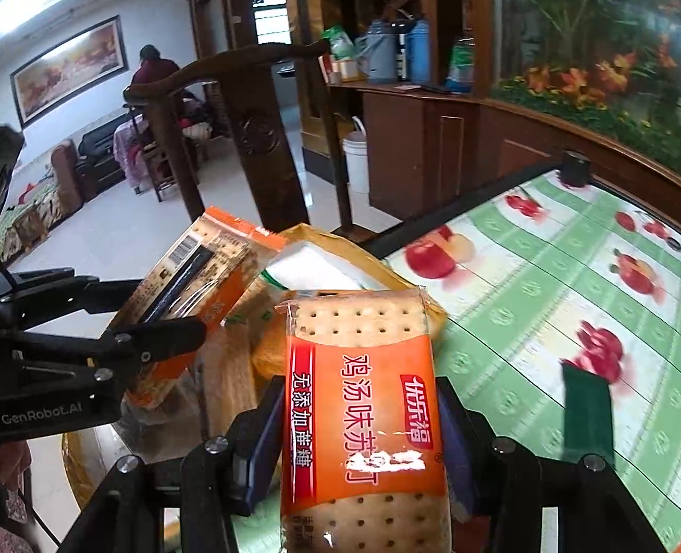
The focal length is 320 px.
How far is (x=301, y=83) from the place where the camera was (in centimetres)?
190.4

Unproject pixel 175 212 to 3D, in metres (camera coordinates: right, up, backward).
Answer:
(-1.293, 0.514, -2.246)

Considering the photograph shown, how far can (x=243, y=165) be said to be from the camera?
58.8 centimetres

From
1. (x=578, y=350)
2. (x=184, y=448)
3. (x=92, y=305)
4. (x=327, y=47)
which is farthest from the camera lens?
(x=327, y=47)

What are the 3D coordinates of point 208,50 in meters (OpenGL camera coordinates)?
(-1.832, 3.096, -3.290)

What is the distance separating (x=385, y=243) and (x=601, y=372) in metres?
0.254

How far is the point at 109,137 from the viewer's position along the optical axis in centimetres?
310.7

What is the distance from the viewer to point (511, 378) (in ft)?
0.707

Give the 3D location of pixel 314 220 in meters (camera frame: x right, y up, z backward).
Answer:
(-0.150, 0.326, -1.848)

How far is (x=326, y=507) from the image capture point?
79 millimetres

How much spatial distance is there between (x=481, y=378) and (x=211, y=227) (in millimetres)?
218

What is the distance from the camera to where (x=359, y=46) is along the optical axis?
1311 millimetres

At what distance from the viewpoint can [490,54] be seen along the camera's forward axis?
989 millimetres

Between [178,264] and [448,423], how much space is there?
0.526 feet

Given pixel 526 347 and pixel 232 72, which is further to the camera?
pixel 232 72

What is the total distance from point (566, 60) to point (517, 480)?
4.491 ft

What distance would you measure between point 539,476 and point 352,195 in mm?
2026

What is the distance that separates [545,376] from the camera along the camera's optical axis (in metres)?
0.210

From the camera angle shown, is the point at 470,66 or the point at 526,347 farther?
the point at 470,66

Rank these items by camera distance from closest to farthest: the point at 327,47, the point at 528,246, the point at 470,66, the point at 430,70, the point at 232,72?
the point at 528,246 → the point at 232,72 → the point at 327,47 → the point at 470,66 → the point at 430,70

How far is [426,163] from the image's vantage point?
1.389 meters

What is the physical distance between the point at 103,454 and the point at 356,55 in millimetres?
1730

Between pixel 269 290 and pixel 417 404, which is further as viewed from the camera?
pixel 269 290
